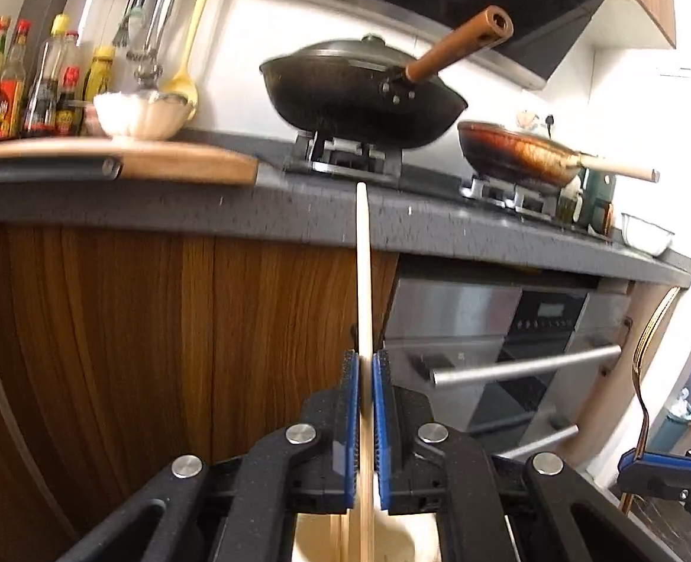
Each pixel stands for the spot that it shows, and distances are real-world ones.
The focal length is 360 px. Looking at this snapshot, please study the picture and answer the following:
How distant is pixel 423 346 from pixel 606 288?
42.8cm

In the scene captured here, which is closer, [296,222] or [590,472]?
[296,222]

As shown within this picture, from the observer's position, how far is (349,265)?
1.188ft

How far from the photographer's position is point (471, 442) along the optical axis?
0.243 ft

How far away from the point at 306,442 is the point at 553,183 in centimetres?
80.9

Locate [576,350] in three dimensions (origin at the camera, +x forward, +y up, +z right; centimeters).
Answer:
(58.7, -13.6, 44.0)

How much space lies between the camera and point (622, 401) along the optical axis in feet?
2.780

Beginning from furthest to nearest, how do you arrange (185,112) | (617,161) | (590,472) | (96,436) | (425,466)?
(590,472), (617,161), (185,112), (96,436), (425,466)

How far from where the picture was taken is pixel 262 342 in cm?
36.3

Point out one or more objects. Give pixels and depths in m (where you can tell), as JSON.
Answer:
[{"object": "wok", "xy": [362, 94], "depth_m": 0.446}, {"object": "pan", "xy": [522, 153], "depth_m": 0.645}, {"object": "pale wooden chopstick", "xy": [363, 266]}, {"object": "cutting board", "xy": [84, 162], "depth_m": 0.168}, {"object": "dark countertop", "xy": [279, 206], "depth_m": 0.289}]

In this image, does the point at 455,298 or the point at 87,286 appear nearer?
the point at 87,286

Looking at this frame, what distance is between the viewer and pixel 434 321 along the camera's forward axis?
0.429m

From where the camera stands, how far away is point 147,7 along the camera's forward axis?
535 mm

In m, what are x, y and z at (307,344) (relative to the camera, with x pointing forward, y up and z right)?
(0.381, -0.068, -0.041)

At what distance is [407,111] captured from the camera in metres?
0.468

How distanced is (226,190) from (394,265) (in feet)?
0.627

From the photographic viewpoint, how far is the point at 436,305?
16.54 inches

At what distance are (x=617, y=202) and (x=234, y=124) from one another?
1231 millimetres
